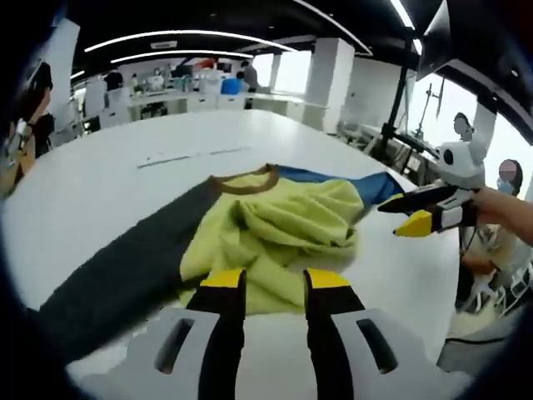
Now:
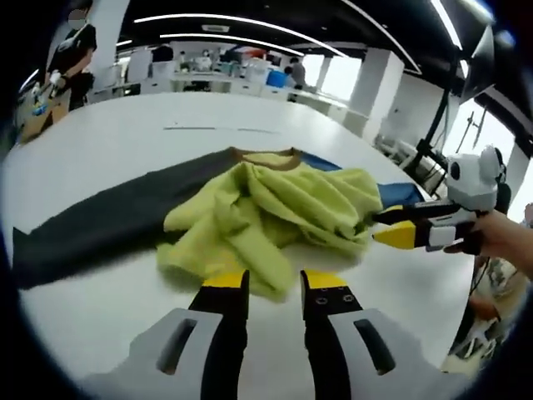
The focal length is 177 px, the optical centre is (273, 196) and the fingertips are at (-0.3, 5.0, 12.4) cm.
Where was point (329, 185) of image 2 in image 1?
[317, 204]
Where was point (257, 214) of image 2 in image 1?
[261, 245]
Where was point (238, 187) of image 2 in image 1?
[236, 223]
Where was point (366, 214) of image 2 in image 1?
[353, 218]
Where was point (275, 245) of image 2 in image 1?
[281, 265]
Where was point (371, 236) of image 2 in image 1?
[359, 234]
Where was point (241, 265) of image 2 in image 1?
[265, 295]
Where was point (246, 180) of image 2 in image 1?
[243, 216]
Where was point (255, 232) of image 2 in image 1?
[264, 261]
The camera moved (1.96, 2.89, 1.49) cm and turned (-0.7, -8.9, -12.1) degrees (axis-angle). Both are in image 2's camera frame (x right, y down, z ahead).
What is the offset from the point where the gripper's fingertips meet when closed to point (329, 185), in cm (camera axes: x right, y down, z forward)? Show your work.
Same point in image 1: (317, 204)
Lens distortion: small
Corrected for the turn = (317, 204) rotated by (0.7, 8.9, 12.1) degrees = (345, 215)
Parallax in y = 215 - 185 = 30 px
Pixels from centre = 215 - 196 = 19 px
Depth = (focal length · move down - pixels from centre · move ahead) / parallax = (177 · 2.89 - 19 · 1.49) / 30 = (511.53 - 28.31) / 30 = 483.22 / 30 = 16.1 cm
Right of the camera ≈ 5.3 cm
Down from the camera ≈ -1.0 cm
Offset = (right, down, depth) - fingertips = (5.3, -1.0, 16.1) - (-0.3, 5.0, 12.4) = (5.6, -6.0, 3.7) cm
Between the fingers? no
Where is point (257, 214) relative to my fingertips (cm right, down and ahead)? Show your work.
Same point in image 1: (261, 245)
Lens distortion: small
Corrected for the turn = (261, 245) rotated by (0.7, 8.9, 12.1) degrees = (279, 242)
Parallax in y = 242 - 214 = 28 px
Pixels from centre = 242 - 196 = 46 px
Depth = (focal length · move down - pixels from centre · move ahead) / parallax = (177 · 2.89 - 46 · 1.49) / 28 = (511.53 - 68.54) / 28 = 442.99 / 28 = 15.8 cm
Right of the camera = (x - centre x) · depth / focal length = (257 - 273) · 15.8 / 177 = -1.4 cm
Down from the camera = (y - centre y) · depth / focal length = (214 - 196) · 15.8 / 177 = 1.6 cm
Offset = (right, down, depth) - fingertips = (-1.4, 1.6, 15.8) - (-0.3, 5.0, 12.4) = (-1.1, -3.4, 3.4) cm
Between the fingers? no
